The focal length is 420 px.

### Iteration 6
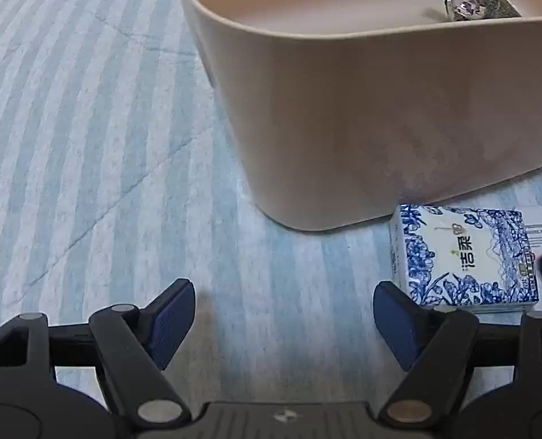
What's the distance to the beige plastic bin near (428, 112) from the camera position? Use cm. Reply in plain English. I'd say 12.3 cm.
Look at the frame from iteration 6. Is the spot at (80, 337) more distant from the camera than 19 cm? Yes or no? no

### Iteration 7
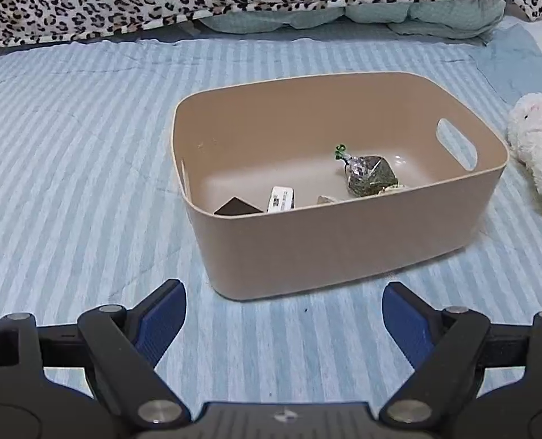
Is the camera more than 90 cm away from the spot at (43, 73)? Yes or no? no
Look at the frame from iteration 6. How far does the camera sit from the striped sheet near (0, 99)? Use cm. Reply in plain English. Approximately 24.1 cm.
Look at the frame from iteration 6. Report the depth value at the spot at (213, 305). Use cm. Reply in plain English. 17.5 cm, roughly.
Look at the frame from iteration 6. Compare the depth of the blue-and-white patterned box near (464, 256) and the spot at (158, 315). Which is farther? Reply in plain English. It's the blue-and-white patterned box near (464, 256).
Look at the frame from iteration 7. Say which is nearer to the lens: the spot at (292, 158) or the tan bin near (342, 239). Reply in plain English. the tan bin near (342, 239)
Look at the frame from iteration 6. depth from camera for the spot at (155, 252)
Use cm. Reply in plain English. Estimated at 18.8 cm.
